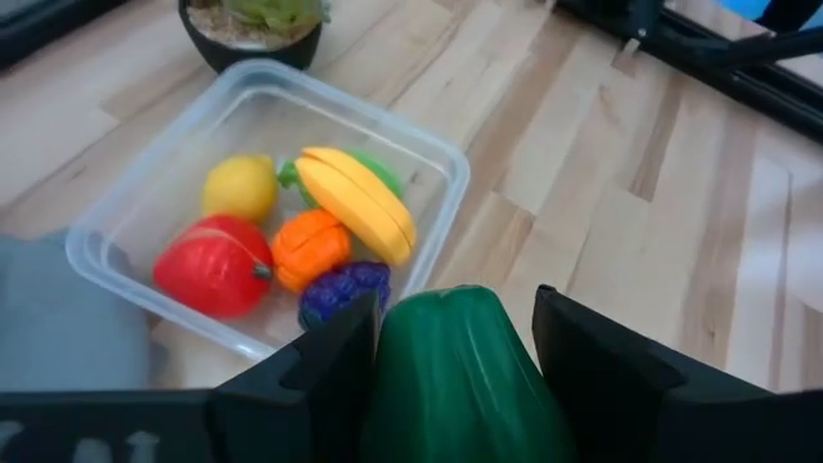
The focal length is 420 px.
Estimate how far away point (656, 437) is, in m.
0.058
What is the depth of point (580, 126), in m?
0.407
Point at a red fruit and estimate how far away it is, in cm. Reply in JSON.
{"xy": [211, 268], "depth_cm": 22.0}
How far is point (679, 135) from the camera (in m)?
0.430
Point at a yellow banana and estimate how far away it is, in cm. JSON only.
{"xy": [363, 203], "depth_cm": 24.0}
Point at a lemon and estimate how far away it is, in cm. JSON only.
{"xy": [241, 189], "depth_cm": 25.8}
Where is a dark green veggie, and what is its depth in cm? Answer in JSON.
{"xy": [458, 373], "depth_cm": 7.9}
